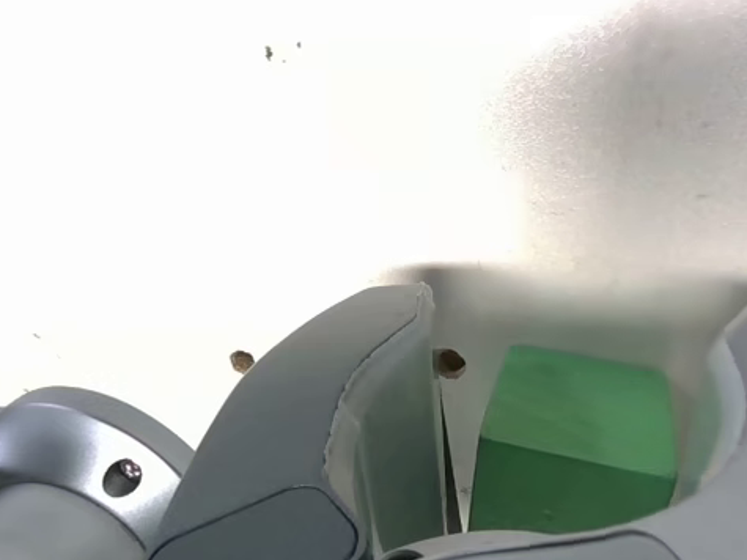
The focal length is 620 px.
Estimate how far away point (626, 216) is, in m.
0.136
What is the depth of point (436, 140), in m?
0.139
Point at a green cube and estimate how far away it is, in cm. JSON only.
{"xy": [577, 428], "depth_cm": 13.1}
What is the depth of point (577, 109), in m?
0.128
